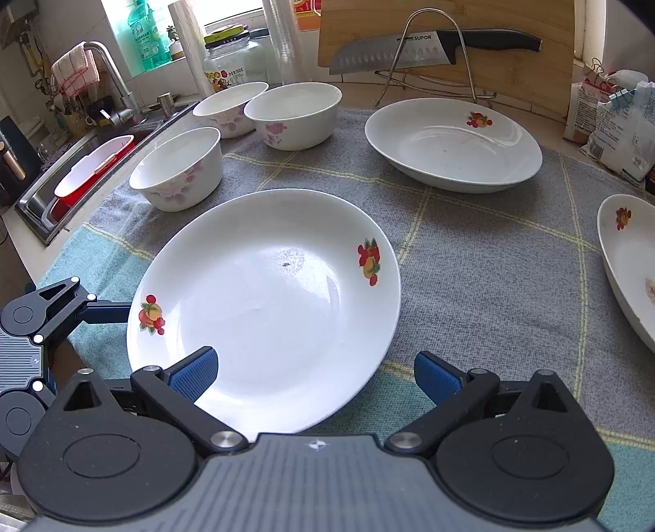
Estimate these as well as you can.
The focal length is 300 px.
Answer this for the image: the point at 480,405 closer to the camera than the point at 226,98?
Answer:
Yes
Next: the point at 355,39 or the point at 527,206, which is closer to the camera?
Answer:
The point at 527,206
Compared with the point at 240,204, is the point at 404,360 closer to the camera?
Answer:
Yes
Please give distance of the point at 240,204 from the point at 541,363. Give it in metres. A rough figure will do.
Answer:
0.25 metres
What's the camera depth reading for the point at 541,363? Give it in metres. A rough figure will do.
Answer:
0.15 metres
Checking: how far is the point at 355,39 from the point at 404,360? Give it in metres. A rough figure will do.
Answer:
0.42 metres
